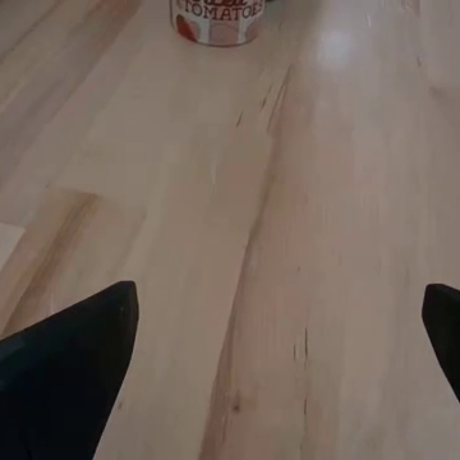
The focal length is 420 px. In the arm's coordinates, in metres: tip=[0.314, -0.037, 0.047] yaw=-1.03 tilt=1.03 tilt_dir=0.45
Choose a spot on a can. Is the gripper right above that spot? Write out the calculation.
Can: at (219, 23)
Spot straight below the gripper: (257, 380)
Gap right in the image ≈ -0.027 m
Gap up in the image ≈ 0.212 m
Image right, in the arm's axes = (cos(yaw), sin(yaw)) = (cos(-1.03), sin(-1.03)) = (0.515, -0.857)
Image up, in the arm's axes = (-sin(yaw), cos(yaw)) = (0.857, 0.515)
Move = gap right × image right + gap up × image up = -0.027 × (0.515, -0.857) + 0.212 × (0.857, 0.515) = (0.168, 0.132) m
New position = tip + move = (0.314, -0.037) + (0.168, 0.132) = (0.482, 0.095) m
Length of the move = √(0.168² + 0.132²) = 0.214 m
Lined up (within 0.02 m)? 0.214 ≥ 0.02, so no
